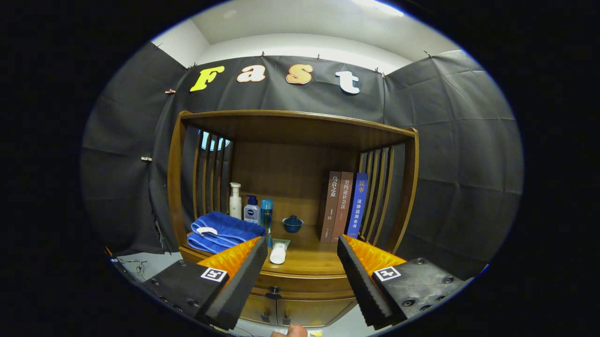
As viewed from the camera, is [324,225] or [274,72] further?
[274,72]

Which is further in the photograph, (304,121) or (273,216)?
(273,216)

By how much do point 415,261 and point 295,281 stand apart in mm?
302

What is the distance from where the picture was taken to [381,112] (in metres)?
0.982

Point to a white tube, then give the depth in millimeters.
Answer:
(279,252), 323 millimeters

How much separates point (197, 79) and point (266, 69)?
67.7cm

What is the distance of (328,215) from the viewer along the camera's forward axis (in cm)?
44.9

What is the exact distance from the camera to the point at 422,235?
57.6 cm

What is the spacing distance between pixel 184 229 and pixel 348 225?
1.584 ft

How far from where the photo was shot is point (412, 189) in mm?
260

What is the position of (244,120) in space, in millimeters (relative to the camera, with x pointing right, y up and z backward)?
(-127, 133, -295)

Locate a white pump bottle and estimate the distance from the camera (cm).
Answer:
(235, 200), 47.8 cm

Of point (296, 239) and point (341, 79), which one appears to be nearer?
point (296, 239)

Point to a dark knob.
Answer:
(274,293)

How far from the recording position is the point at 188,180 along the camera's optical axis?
911mm

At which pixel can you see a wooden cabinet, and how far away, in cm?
(300, 276), 26.5 cm

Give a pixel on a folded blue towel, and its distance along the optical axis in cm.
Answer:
(222, 230), 33.3 cm

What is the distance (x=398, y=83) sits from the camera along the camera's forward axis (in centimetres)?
84.6

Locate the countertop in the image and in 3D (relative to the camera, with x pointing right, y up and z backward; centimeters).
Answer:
[306, 257], at (0.9, -25.1, -34.9)

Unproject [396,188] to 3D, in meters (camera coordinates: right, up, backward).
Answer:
(0.567, -0.098, -0.808)

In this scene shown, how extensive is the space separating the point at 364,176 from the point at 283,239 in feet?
1.120

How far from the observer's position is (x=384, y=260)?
0.081 m

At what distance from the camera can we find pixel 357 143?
43.8 centimetres
